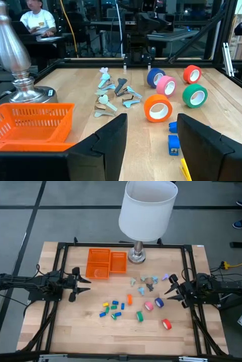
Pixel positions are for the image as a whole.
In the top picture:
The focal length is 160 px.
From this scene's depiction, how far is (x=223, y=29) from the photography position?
0.630 meters

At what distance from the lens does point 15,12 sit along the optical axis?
2.470 metres

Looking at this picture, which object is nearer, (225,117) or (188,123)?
(188,123)

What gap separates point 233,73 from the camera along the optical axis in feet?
2.036

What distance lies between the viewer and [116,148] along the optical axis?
7.8cm

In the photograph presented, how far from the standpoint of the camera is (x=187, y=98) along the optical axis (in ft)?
1.361

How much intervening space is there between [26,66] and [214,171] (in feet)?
1.394

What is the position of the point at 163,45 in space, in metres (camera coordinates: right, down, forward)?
(0.316, -0.334, 1.186)

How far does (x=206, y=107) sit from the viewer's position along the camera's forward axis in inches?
16.99

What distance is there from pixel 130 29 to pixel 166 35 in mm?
731

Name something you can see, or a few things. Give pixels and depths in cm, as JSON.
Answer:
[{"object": "orange roll", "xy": [158, 108], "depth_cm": 38.3}]

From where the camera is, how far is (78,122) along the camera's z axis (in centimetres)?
39.5

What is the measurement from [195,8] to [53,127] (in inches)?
125.57

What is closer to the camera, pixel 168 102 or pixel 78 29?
pixel 168 102

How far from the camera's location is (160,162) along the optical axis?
279mm

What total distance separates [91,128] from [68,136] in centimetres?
5.0

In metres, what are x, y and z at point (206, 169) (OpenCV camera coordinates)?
(0.036, 0.033, 0.065)

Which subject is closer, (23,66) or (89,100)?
(23,66)
